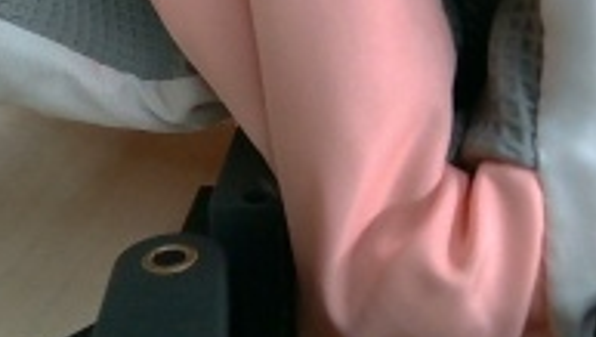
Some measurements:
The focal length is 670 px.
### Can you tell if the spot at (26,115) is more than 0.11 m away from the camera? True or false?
True.

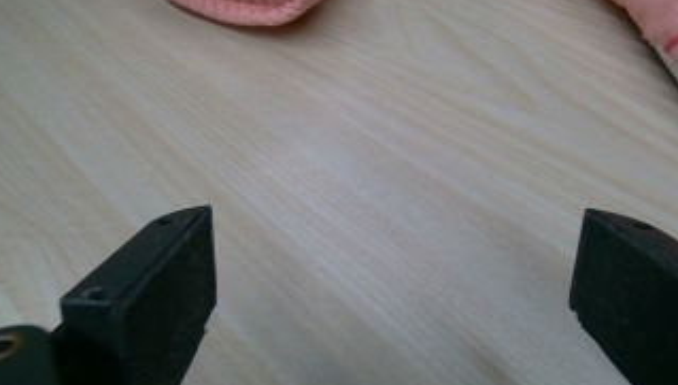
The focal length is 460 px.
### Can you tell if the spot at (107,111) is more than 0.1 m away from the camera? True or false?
True.

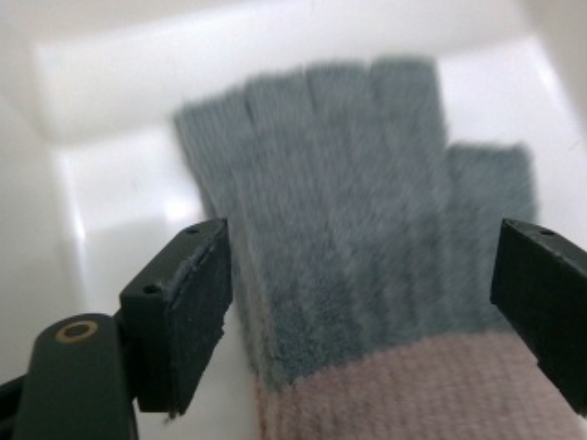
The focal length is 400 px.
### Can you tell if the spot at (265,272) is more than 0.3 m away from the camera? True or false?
False.

